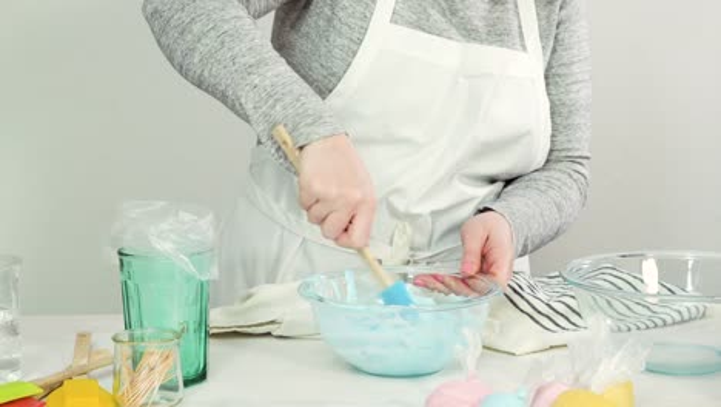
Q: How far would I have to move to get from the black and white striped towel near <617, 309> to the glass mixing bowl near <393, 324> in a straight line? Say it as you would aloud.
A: Twenty-four centimetres
